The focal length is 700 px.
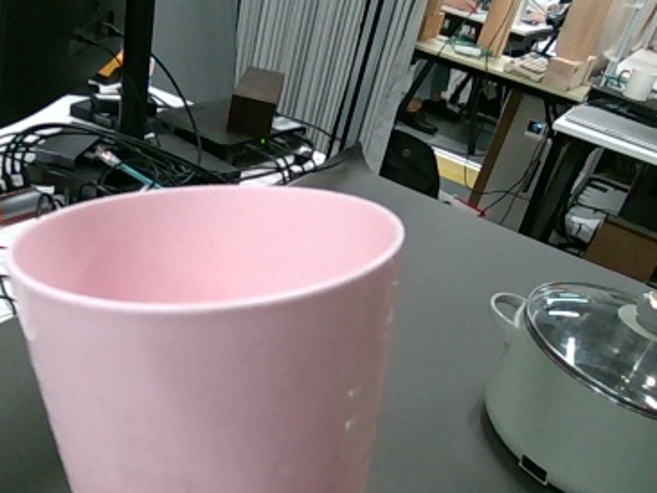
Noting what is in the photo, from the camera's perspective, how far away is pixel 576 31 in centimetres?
253.2

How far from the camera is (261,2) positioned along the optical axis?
2.58m

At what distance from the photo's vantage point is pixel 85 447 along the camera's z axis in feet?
0.35

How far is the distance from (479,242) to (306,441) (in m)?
1.14

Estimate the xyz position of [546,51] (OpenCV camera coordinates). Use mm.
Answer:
(804, -719, 2752)

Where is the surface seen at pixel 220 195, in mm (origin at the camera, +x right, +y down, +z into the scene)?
(-24, -11, 152)

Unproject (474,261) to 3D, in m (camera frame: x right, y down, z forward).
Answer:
(0.231, 0.027, 1.143)

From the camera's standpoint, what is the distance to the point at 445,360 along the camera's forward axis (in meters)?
0.87

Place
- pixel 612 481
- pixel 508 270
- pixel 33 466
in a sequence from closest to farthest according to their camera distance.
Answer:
pixel 33 466 < pixel 612 481 < pixel 508 270

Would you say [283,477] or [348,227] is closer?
[283,477]

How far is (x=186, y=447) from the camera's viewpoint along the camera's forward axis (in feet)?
0.33

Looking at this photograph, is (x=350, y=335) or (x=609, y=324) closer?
(x=350, y=335)

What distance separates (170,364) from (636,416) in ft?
2.04

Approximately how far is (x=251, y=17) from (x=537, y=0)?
3.565 ft

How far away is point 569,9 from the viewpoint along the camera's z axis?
2.53 m

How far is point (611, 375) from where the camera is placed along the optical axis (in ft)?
2.15

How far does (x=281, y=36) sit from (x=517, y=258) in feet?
5.43

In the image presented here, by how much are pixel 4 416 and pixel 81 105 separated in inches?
33.72

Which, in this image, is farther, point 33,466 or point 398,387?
point 398,387

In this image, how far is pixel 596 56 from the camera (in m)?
2.59

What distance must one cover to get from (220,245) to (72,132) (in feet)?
3.29

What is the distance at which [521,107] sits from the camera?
285.9 centimetres

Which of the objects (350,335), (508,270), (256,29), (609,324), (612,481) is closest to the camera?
(350,335)
